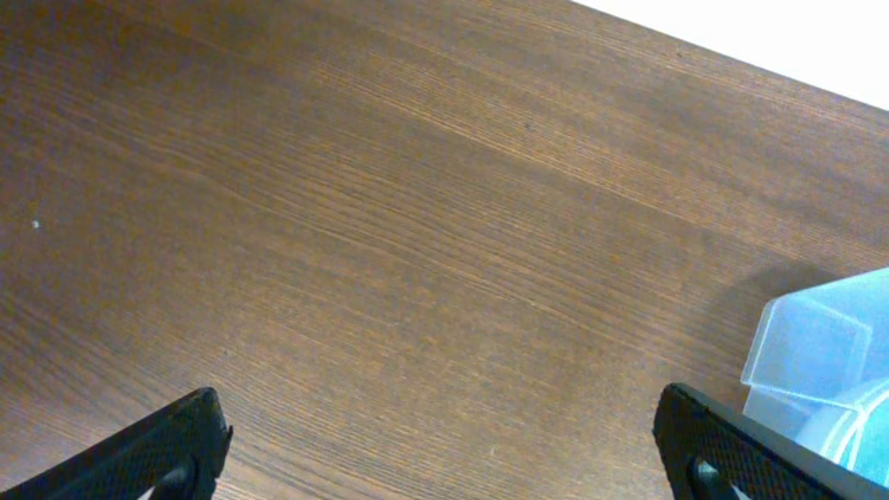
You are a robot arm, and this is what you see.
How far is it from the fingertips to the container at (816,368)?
33.3 centimeters
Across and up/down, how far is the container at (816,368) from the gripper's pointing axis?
right: 25.3 centimeters and down: 13.5 centimeters
